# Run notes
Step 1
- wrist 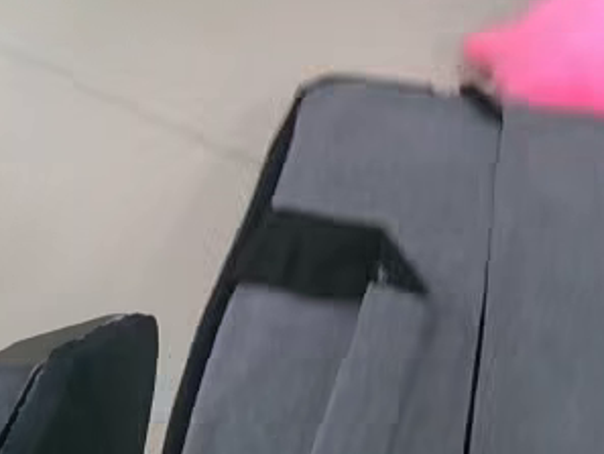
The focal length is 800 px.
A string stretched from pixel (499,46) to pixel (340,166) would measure 13.8 cm.
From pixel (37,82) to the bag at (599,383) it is 32.0 cm.
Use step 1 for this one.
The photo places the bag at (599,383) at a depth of 25.3 cm.
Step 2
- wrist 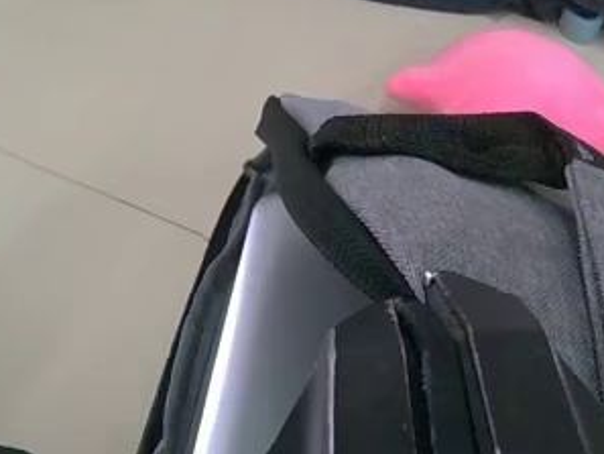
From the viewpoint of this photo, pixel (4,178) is 34.3 cm away.
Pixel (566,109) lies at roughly 35.2 cm from the camera.
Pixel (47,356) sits 28.5 cm from the camera.
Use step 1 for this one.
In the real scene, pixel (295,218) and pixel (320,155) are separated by 3.7 cm, point to point.
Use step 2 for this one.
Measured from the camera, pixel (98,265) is 31.5 cm away.
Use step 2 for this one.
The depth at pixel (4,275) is 30.8 cm.
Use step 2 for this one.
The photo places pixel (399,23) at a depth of 45.6 cm.
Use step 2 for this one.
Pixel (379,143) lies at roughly 13.9 cm from the camera.
